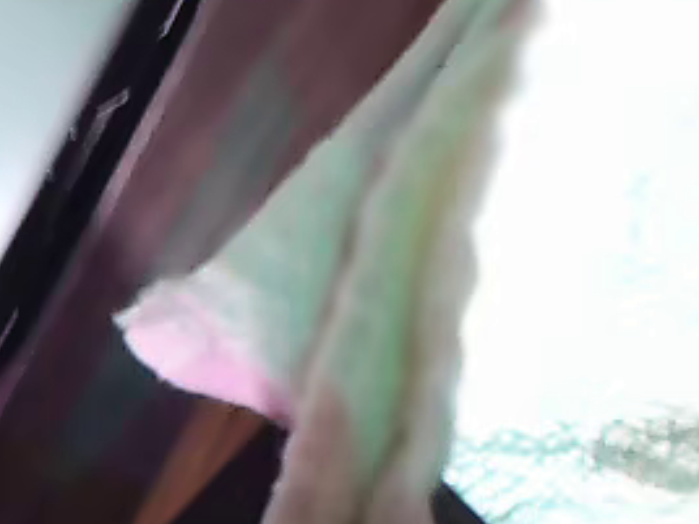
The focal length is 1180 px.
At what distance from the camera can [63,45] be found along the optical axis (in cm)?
14.1

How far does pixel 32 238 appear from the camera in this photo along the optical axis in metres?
0.143

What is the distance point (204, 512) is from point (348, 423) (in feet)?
0.050

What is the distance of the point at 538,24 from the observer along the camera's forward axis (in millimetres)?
140

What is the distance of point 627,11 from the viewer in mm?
147

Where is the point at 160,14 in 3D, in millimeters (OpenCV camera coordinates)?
(-24, -31, 145)

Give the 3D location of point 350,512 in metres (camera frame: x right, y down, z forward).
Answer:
(0.000, 0.021, 0.101)

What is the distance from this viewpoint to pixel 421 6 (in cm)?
15.5

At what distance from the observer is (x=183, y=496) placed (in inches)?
5.99

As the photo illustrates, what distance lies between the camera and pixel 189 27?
14.7 centimetres

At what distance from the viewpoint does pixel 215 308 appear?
11.8cm

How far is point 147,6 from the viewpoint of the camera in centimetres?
14.4

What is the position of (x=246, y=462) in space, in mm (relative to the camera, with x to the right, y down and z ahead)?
(-10, 20, 120)
